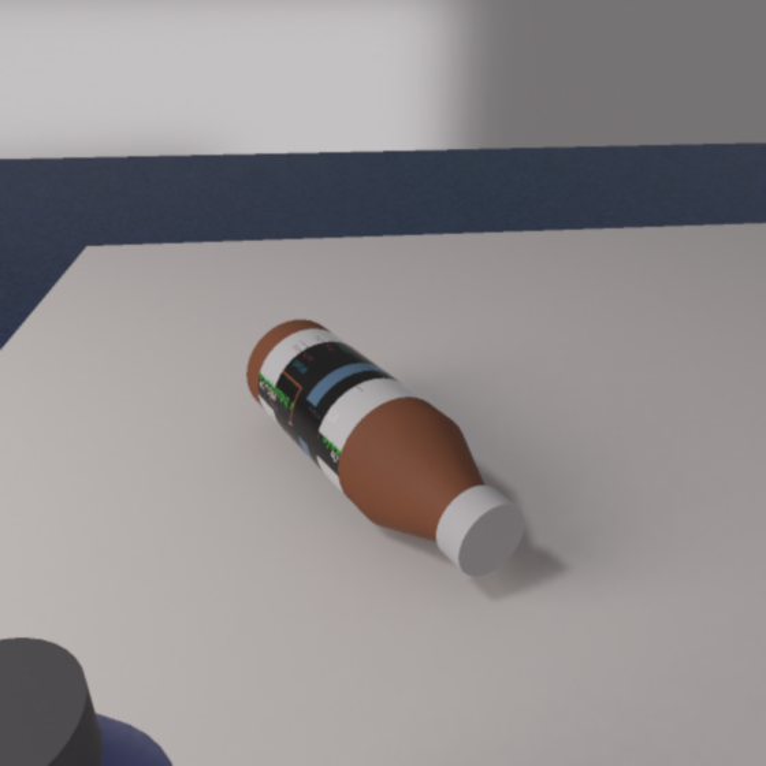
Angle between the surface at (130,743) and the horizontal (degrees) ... 60
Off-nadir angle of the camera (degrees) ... 62
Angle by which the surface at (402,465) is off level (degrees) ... 46
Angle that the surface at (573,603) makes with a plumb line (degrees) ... 90
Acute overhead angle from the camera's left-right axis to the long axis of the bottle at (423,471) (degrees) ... 58
